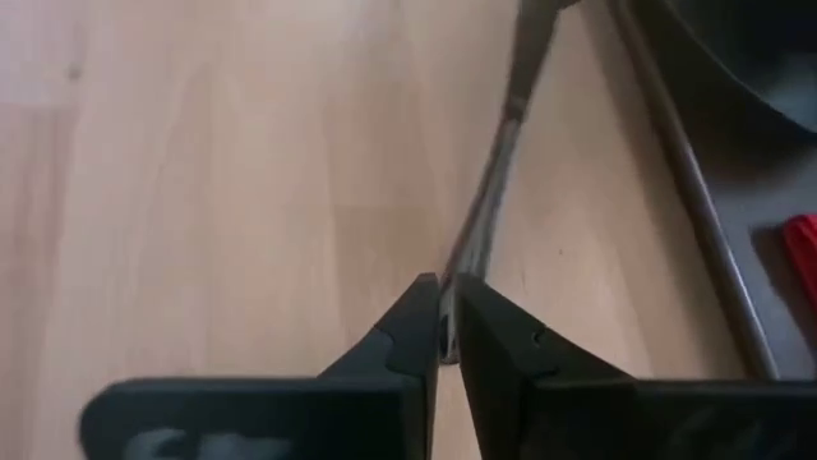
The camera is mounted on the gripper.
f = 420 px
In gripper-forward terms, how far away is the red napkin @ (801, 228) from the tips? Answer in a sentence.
Depth-wise, along the approach, the red napkin @ (801, 228) lies in front of the fingers by 5.2 inches.
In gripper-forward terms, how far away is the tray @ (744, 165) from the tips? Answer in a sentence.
Depth-wise, along the approach, the tray @ (744, 165) lies in front of the fingers by 6.2 inches.
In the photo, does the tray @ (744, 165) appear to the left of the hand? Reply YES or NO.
NO
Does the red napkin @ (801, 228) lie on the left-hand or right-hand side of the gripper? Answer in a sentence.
Relative to my fingers, the red napkin @ (801, 228) is on my right.
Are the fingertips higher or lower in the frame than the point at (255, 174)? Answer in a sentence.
The fingertips are lower in the frame.
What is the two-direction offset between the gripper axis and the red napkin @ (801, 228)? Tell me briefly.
Go 8.7 inches to the right and 1.1 inches down.
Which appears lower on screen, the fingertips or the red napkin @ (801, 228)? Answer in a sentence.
The fingertips are lower in the photo.
